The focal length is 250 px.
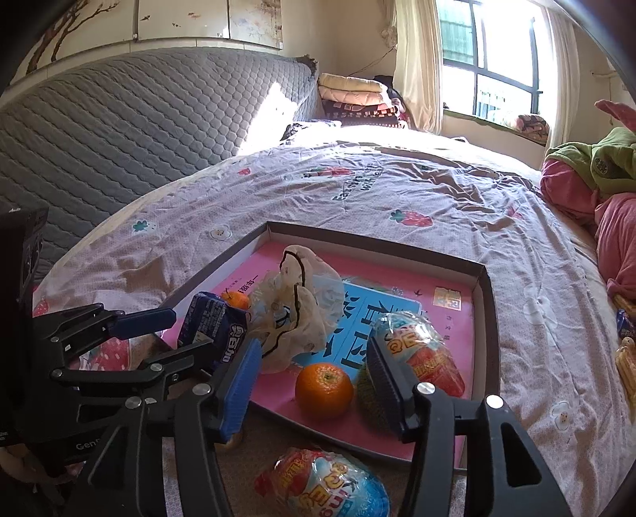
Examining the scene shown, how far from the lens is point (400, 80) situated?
1.71 m

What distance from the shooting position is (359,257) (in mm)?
302

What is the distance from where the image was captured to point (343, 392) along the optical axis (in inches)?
5.65

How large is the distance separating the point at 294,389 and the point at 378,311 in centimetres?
11.6

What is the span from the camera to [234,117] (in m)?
0.85

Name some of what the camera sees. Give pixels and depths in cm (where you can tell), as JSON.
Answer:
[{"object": "red-and-blue snack pack", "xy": [421, 350], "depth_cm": 12.5}, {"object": "dark blue snack packet", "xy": [213, 330], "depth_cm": 17.5}, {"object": "crumpled plastic bag", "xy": [302, 314], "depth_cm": 17.5}, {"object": "green fruit", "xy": [368, 392]}, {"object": "grey headboard", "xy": [119, 131]}]

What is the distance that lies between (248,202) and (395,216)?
27.7 cm

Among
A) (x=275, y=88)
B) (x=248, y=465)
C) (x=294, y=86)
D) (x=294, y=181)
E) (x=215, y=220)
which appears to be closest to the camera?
(x=248, y=465)

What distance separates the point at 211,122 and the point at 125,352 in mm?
918

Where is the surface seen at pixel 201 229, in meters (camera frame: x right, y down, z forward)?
(-0.193, -0.083, 0.376)

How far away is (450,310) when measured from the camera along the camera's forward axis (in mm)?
222

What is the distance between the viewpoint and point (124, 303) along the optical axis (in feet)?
0.84

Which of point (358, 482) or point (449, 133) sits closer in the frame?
point (358, 482)

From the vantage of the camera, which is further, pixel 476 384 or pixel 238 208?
pixel 238 208

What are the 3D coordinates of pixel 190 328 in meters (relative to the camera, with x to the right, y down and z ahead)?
(-0.106, 0.042, 0.184)

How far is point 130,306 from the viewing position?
0.25 meters

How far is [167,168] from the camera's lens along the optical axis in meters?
0.65

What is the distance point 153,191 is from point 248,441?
75.4 cm
